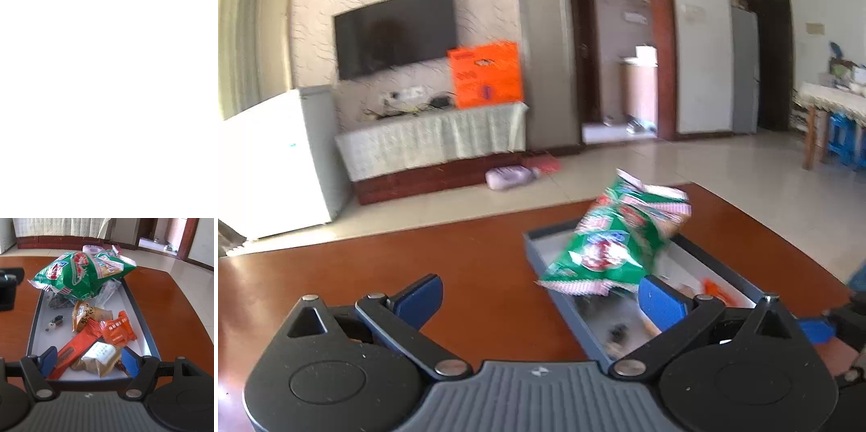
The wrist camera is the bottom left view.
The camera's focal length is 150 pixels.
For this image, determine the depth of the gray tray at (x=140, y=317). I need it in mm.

Approximately 269 millimetres.

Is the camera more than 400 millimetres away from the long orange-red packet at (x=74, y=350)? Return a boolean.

False

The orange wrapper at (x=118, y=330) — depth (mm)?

Approximately 249 millimetres.

